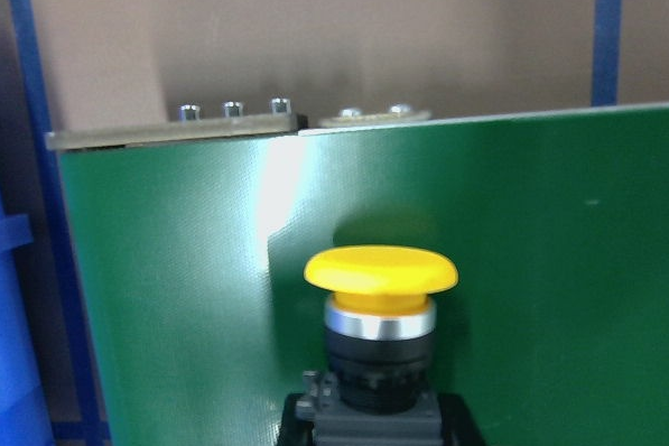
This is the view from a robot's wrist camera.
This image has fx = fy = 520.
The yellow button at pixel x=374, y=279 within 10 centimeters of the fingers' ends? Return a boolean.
True
